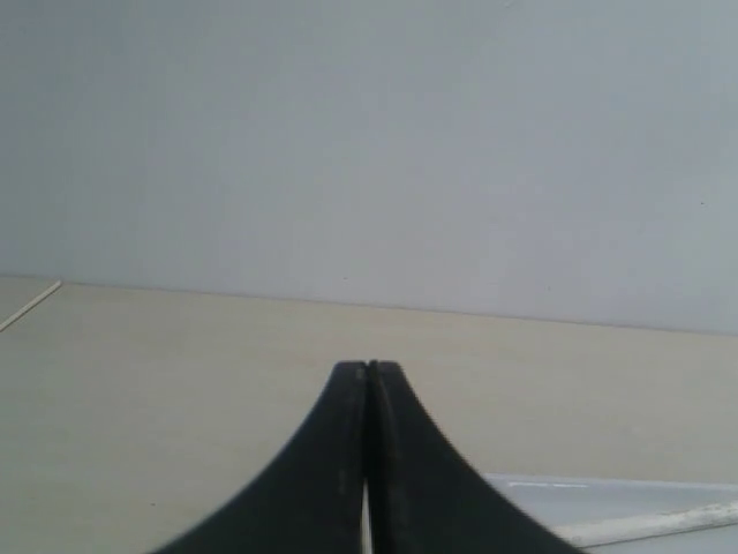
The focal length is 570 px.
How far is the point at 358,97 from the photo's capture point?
605mm

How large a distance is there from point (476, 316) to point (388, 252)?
14.2 cm

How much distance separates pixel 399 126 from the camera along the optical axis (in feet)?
2.021

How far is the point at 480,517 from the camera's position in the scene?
66mm

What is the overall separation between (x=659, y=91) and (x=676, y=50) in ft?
0.136

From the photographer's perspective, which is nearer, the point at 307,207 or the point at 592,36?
the point at 592,36

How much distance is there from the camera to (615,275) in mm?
680

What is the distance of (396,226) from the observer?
0.663 metres

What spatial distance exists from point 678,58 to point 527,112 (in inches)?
6.07

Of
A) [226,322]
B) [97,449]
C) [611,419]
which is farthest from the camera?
[226,322]

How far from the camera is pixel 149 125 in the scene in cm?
62.4

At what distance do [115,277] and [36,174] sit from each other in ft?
0.477

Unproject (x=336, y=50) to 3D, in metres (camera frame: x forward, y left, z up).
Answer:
(0.586, 0.031, 0.207)

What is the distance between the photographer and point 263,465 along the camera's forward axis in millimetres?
430

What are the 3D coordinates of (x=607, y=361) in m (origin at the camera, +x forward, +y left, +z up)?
(0.625, -0.263, -0.121)

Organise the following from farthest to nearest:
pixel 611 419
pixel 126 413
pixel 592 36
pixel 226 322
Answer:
pixel 226 322, pixel 592 36, pixel 611 419, pixel 126 413

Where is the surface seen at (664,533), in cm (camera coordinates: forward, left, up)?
(39.6, -20.6, -19.5)

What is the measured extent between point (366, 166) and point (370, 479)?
0.554 meters

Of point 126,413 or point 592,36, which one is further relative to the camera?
point 592,36

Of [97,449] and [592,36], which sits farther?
[592,36]

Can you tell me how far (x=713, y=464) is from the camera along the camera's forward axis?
473 mm

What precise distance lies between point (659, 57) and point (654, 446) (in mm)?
377

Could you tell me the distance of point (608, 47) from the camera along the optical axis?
1.896 feet
